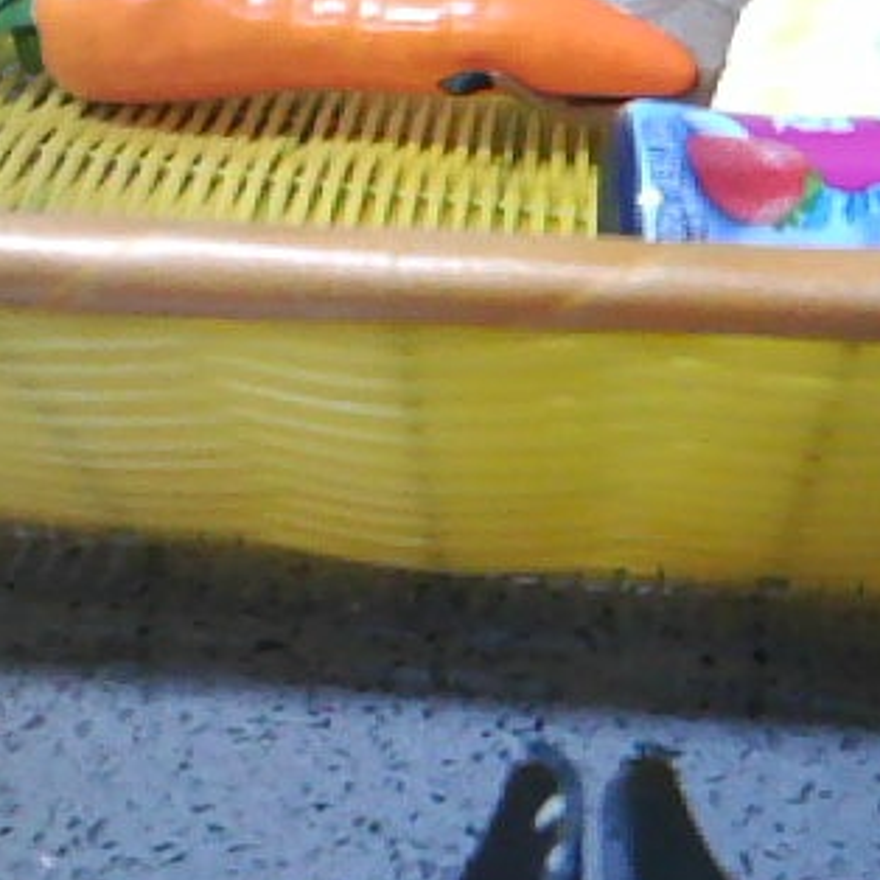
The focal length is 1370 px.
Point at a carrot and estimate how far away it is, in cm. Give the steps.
Location: (161, 1)
Edge pixels: (35, 2), (609, 2)
Size in the image = 609 - 35 = 574 px
Real size: about 12.1 cm
Depth = focal length * real size / size in the image = 1370 * 12.1 / 574 = 28.9 cm
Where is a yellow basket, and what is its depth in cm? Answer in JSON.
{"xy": [323, 323], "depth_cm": 13.4}
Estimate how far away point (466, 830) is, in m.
0.169
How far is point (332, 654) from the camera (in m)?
0.190
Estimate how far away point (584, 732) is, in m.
0.181
